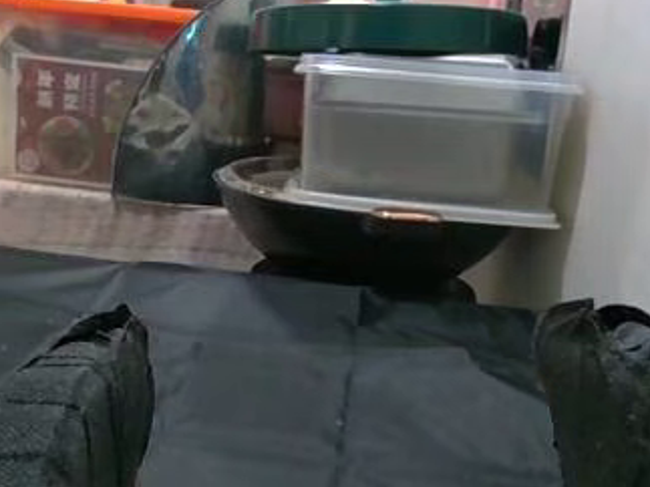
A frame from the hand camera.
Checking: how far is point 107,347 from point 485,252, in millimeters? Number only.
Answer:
808
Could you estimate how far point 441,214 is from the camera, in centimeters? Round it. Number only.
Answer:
79
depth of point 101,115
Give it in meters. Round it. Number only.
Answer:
1.20
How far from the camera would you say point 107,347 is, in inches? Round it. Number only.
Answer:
4
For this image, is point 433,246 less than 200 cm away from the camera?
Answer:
Yes
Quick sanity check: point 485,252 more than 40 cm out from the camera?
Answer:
Yes
